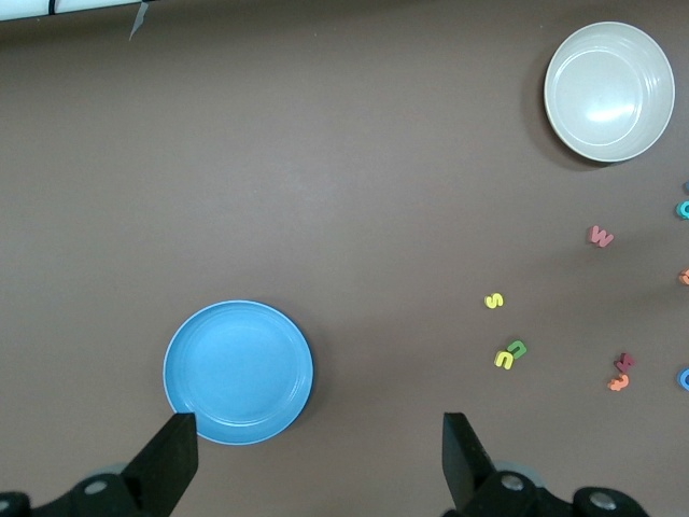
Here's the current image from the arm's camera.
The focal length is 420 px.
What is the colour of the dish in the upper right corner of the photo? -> White
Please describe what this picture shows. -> The picture shows two round dishes and several small, colourful letter-shaped pieces on a flat surface, with two dark gripper fingers visible at the bottom edge.
What is the depth value of the blue plate at (238,372)? Answer in cm. Round it. Just the number. -> 58
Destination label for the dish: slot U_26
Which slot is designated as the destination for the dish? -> The designated destination for the dish is slot U_26.
Not the pixel distance, the real one: how far is the spot at pixel (477,30) from the spot at pixel (279,292)? Answer in cm. Round it. Just the number. -> 47
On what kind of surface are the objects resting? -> The objects are resting on a plain, flat, greyish-brown surface.
Measure the blue plate at (238,372) to the spot at pixel (231,44), straight line. Answer in cm. Round it. Just the number. -> 45
How much distance separates the camera from the spot at pixel (143,158)? Answer in cm. Round it. Just the number. -> 56
